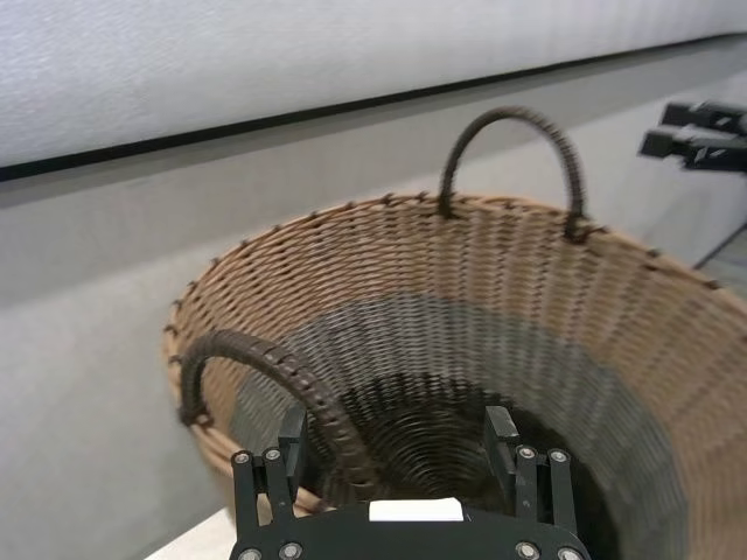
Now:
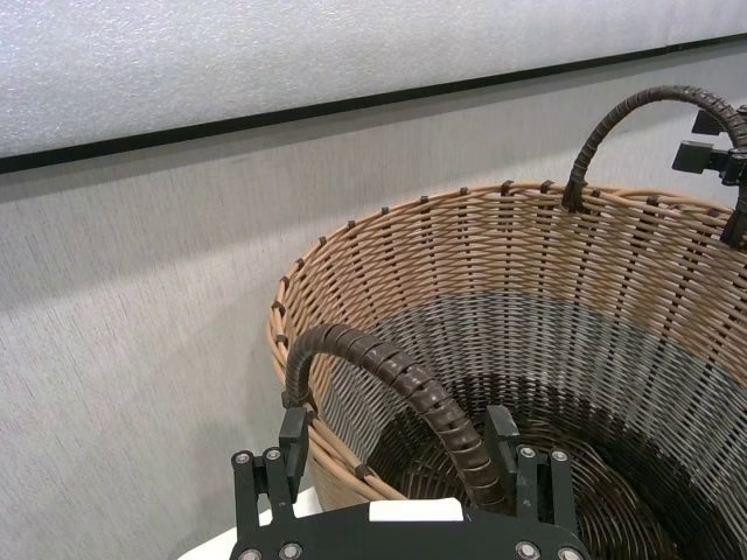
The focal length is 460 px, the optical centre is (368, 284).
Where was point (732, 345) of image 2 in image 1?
[589, 334]
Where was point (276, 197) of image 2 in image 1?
[180, 217]
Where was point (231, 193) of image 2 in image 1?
[133, 215]
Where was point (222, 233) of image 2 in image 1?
[126, 255]
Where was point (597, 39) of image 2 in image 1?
[486, 58]
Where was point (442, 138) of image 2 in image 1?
[346, 153]
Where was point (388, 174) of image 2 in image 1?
[294, 190]
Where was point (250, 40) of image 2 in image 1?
[137, 68]
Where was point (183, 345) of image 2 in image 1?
[94, 368]
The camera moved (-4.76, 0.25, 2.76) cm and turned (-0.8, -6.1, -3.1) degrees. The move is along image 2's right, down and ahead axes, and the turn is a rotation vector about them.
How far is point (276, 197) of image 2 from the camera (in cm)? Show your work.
Same point in image 1: (180, 217)
Lens distortion: small
Without the rotation = (180, 217) rotated by (0.8, 6.1, 3.1) degrees = (238, 205)
Shift in x = 238 - 276 = -38 px
Pixels from centre = 238 - 368 = -130 px
Depth = (focal length · move right - pixels from centre · move ahead) / shift = (460 · (-4.76) - (-130) · 2.76) / (-38) = (-2189.6 - (-358.8)) / (-38) = -1830.8 / (-38) = 48.2 cm
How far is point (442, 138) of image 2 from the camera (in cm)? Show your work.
Same point in image 1: (346, 153)
Lens distortion: small
Without the rotation = (346, 153) rotated by (0.8, 6.1, 3.1) degrees = (402, 146)
Shift in x = 402 - 442 = -40 px
Pixels from centre = 402 - 368 = 34 px
Depth = (focal length · move right - pixels from centre · move ahead) / shift = (460 · (-4.76) - 34 · 2.76) / (-40) = (-2189.6 - 93.84) / (-40) = -2283.44 / (-40) = 57.1 cm
